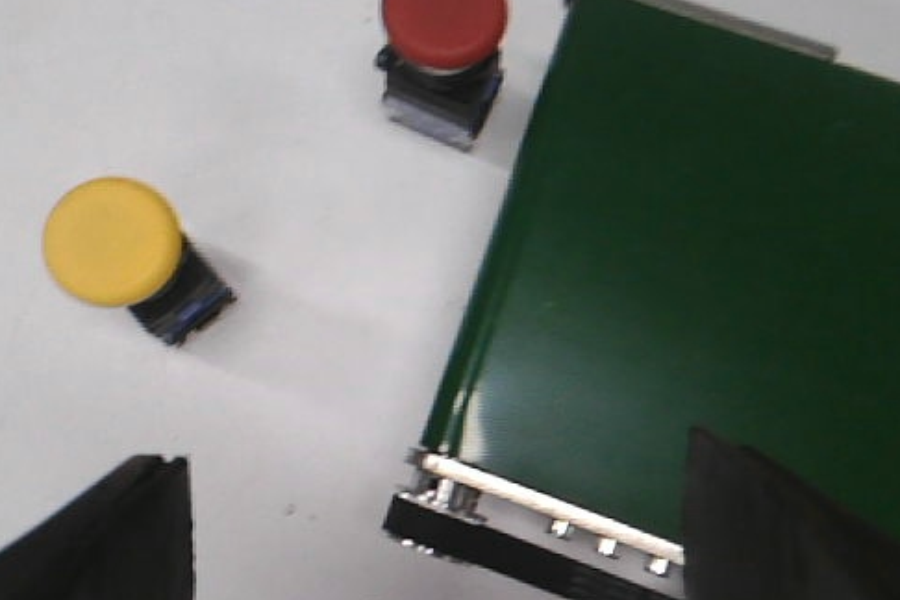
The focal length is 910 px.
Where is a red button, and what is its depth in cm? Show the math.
Location: (443, 8)
Endpoints: (382, 10), (506, 10)
Span in pixels = 506 - 382 = 124 px
True span ~ 3.7 cm
Depth = focal length * true span / span in pixels = 910 * 3.7 / 124 = 27.2 cm
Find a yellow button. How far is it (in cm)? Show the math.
Location: (113, 234)
Endpoints: (43, 241), (182, 241)
Span in pixels = 182 - 43 = 139 px
True span ~ 3.8 cm
Depth = focal length * true span / span in pixels = 910 * 3.8 / 139 = 24.9 cm
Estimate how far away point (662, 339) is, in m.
0.26
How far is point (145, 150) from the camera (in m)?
0.34
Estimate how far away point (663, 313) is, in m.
0.26
